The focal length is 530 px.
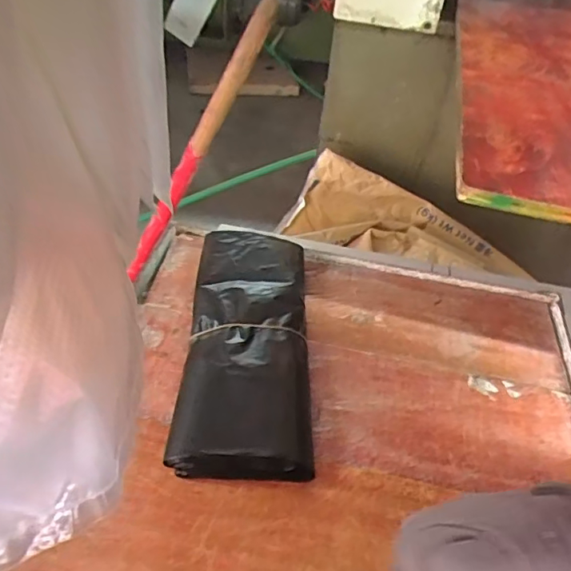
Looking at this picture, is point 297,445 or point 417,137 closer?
point 297,445

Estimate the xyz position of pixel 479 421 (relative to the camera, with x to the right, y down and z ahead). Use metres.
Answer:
(0.190, 0.134, 0.518)

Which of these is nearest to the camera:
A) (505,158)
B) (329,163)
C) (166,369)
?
(505,158)

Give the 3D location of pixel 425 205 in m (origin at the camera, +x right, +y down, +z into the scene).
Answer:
(0.264, -0.151, 0.992)

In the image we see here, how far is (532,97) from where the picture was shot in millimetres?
580

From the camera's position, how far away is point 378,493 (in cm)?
45.0

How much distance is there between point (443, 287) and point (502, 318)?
0.079m

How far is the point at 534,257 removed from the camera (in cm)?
108.1

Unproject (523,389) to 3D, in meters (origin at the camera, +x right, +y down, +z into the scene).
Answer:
(0.249, 0.108, 0.552)

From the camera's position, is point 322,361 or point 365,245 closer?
point 322,361

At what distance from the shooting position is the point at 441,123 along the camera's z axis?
3.336ft

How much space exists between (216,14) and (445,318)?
8.068 ft

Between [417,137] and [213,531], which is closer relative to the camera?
[213,531]

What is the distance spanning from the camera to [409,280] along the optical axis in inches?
26.40

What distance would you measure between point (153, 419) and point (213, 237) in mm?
244

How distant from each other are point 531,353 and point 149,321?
0.426m

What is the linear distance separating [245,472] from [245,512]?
0.100ft

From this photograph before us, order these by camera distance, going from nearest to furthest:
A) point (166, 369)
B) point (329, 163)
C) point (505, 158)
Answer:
point (505, 158) < point (166, 369) < point (329, 163)

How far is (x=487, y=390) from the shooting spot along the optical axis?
54.7 cm

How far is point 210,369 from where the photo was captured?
1.582ft

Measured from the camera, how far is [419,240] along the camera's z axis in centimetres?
98.6

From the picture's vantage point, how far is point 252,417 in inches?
17.68

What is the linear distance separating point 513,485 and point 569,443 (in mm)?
85
